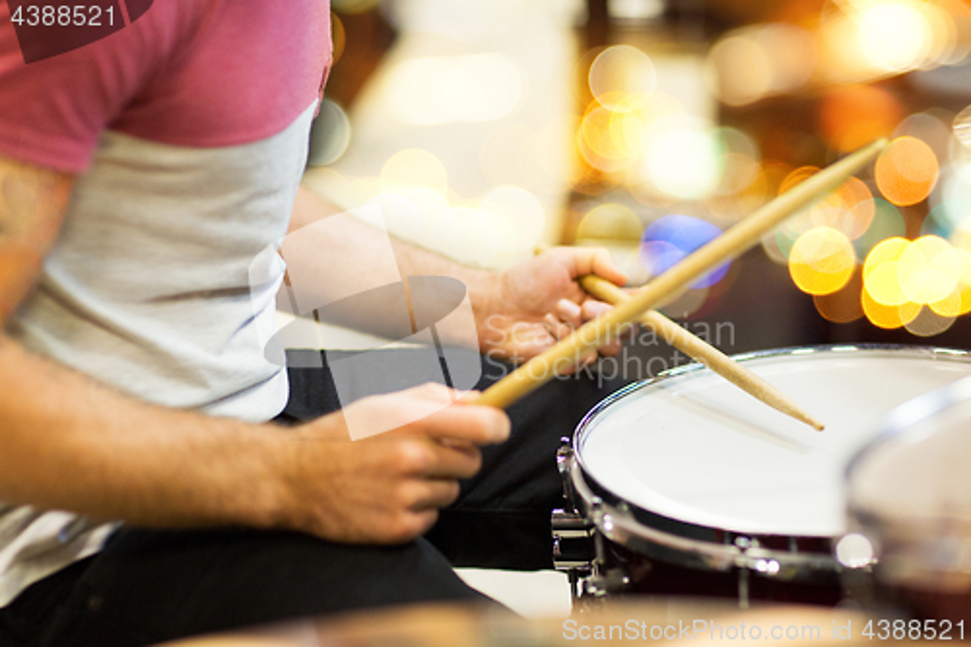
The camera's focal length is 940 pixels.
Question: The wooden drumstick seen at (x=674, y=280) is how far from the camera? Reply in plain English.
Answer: Looking through the camera, the wooden drumstick seen at (x=674, y=280) is about 57.1 cm away.

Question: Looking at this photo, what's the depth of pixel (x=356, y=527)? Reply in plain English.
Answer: The estimated depth of pixel (x=356, y=527) from the camera is 57.3 cm.

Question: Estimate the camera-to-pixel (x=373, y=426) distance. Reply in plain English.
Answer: The camera is separated from pixel (x=373, y=426) by 58.2 cm.

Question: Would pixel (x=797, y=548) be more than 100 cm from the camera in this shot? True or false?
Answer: False.

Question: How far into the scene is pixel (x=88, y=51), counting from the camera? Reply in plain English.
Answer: In this image, the depth of pixel (x=88, y=51) is roughly 52.9 cm.

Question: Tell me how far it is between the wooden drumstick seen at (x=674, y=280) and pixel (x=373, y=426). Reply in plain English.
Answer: As the crow flies, the wooden drumstick seen at (x=674, y=280) to pixel (x=373, y=426) is 20.6 cm.

